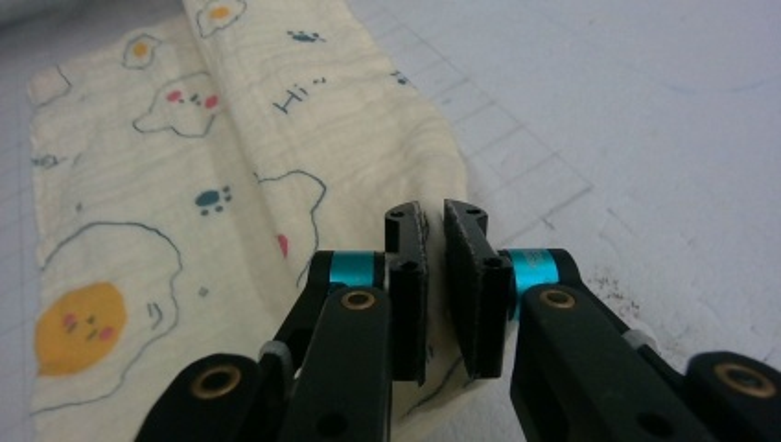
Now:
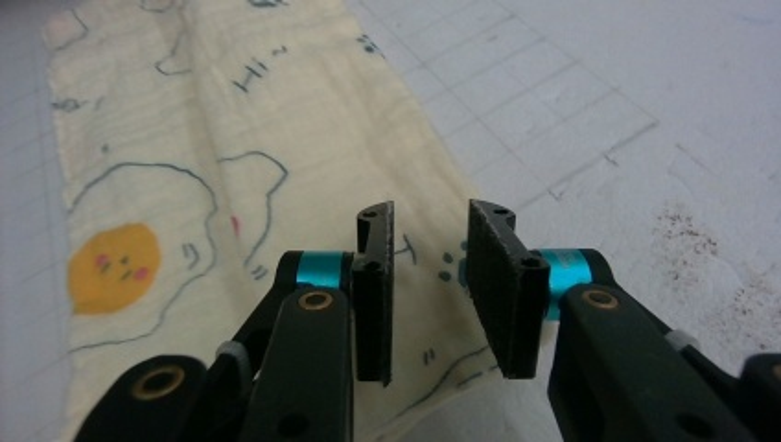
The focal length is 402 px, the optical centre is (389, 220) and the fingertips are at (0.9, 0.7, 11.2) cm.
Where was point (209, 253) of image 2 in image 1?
[171, 312]
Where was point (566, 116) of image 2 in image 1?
[510, 180]
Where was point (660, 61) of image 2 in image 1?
[597, 127]
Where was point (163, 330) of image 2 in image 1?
[124, 390]
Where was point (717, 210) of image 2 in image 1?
[641, 274]
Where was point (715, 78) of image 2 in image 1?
[645, 144]
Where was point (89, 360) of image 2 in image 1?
[49, 422]
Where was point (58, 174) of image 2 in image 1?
[33, 230]
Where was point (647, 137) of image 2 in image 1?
[582, 201]
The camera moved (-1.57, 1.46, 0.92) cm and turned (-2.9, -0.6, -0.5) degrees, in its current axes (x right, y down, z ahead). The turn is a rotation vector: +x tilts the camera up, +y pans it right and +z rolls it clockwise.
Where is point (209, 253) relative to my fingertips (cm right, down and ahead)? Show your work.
Match in image 1: (171, 312)
Lens distortion: small
With the camera's turn undone = (171, 312) rotated by (2.9, 0.6, 0.5) degrees = (178, 289)
Disparity in y = 289 - 253 = 36 px
Pixels from centre = 289 - 220 = 69 px
Depth = (focal length · move down - pixels from centre · move ahead) / disparity = (402 · 1.46 - 69 · 0.92) / 36 = (586.92 - 63.48) / 36 = 523.44 / 36 = 14.5 cm
Right of the camera = (x - centre x) · depth / focal length = (209 - 389) · 14.5 / 402 = -6.5 cm
Down from the camera = (y - centre y) · depth / focal length = (253 - 220) · 14.5 / 402 = 1.2 cm
Offset = (right, down, depth) - fingertips = (-6.5, 1.2, 14.5) - (0.9, 0.7, 11.2) = (-7.4, 0.5, 3.3) cm
Between the fingers? no
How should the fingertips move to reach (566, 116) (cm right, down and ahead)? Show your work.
Match in image 1: (510, 180)
Lens distortion: small
With the camera's turn undone = (510, 180) rotated by (2.9, 0.6, 0.5) degrees = (516, 160)
Disparity in x = 516 - 566 = -50 px
Pixels from centre = 516 - 389 = 127 px
Depth = (focal length · move right - pixels from centre · move ahead) / disparity = (402 · (-1.57) - 127 · 0.92) / (-50) = (-631.14 - 116.84) / (-50) = -747.98 / (-50) = 15.0 cm
Right of the camera = (x - centre x) · depth / focal length = (566 - 389) · 15.0 / 402 = 6.6 cm
Down from the camera = (y - centre y) · depth / focal length = (116 - 220) · 15.0 / 402 = -3.9 cm
Offset = (right, down, depth) - fingertips = (6.6, -3.9, 15.0) - (0.9, 0.7, 11.2) = (5.7, -4.6, 3.8) cm
Between the fingers? no
